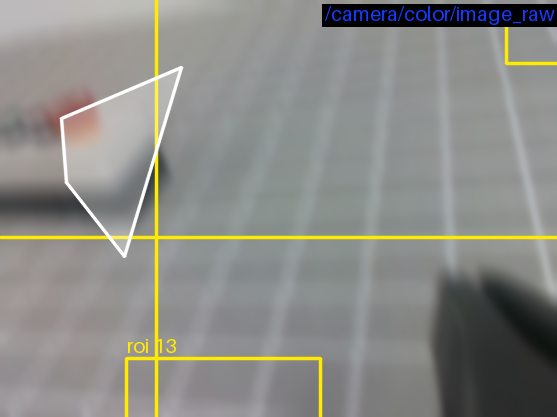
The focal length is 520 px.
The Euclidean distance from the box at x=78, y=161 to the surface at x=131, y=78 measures 10.9 inches.
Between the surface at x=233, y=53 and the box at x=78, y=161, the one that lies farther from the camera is the surface at x=233, y=53.
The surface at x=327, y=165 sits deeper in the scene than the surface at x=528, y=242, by 4.3 inches.
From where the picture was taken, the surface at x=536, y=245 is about 11.1 inches away.
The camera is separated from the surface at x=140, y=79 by 24.3 inches.
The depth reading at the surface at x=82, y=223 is 16.6 inches.
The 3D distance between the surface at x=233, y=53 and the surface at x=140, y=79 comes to 4.5 inches.
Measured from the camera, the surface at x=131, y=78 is 24.6 inches away.
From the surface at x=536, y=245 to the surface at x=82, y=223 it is 12.7 inches.
